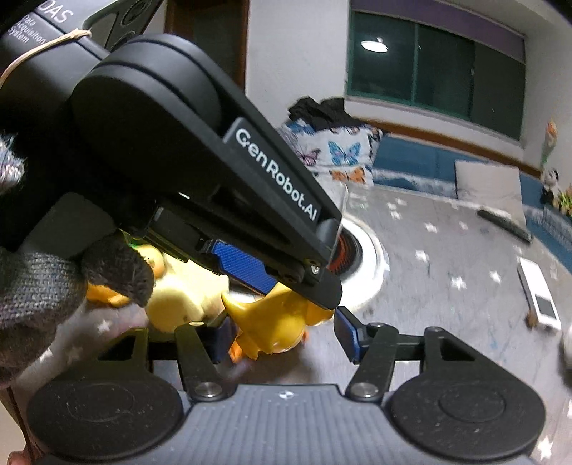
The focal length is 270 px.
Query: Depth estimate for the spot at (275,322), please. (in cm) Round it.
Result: Approximately 13 centimetres.
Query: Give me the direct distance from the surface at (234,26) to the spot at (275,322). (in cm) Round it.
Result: Approximately 265 centimetres.
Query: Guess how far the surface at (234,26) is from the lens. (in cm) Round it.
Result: The surface at (234,26) sits about 176 centimetres away.
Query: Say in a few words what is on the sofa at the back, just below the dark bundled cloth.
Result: A butterfly-patterned cushion
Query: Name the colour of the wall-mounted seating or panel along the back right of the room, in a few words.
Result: Blue
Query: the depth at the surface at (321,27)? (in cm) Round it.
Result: Approximately 151 centimetres.
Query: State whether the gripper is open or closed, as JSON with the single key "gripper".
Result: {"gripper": "open"}
